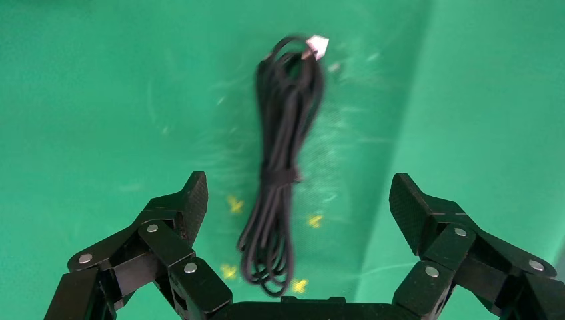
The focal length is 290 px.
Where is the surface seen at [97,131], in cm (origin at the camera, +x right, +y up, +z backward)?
(-14.1, 2.5, -21.9)

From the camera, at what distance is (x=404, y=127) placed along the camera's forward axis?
21.1 cm

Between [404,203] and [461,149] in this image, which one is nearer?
[404,203]

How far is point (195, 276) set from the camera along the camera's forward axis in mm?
82

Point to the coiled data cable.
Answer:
(280, 173)

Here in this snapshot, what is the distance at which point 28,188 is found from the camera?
23.2 cm

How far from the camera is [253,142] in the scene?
21.8 cm

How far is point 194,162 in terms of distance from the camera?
223mm

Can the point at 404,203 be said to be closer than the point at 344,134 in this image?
Yes

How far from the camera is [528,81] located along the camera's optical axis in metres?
0.200

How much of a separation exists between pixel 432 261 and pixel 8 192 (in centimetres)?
30.6

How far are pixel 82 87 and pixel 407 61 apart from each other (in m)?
0.234

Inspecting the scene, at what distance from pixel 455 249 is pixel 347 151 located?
129 mm

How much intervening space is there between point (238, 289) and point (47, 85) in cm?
21.7

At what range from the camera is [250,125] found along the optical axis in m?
0.214

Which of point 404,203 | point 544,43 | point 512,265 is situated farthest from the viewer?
point 544,43

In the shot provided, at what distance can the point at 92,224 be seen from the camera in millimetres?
238

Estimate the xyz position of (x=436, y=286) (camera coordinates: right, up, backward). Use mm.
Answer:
(42, -33, -78)
